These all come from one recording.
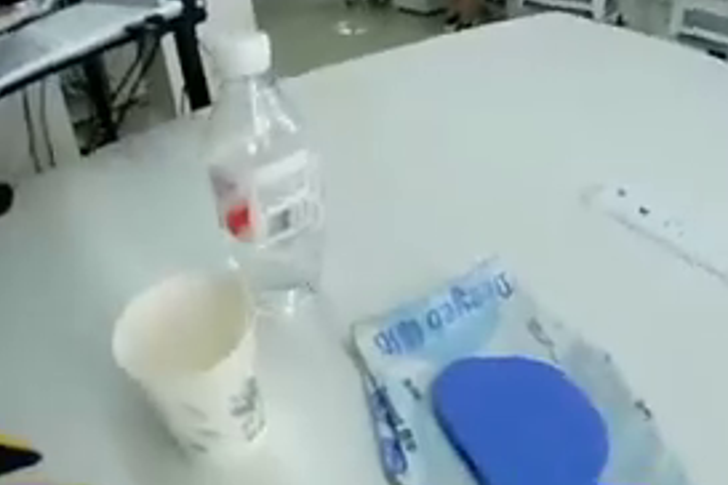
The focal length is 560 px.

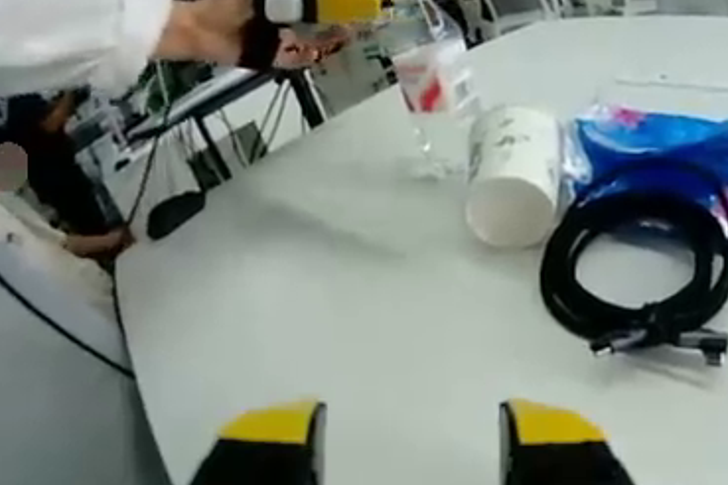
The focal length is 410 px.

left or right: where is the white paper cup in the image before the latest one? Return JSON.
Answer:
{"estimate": "left"}
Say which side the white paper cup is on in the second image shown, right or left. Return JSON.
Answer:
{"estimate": "right"}
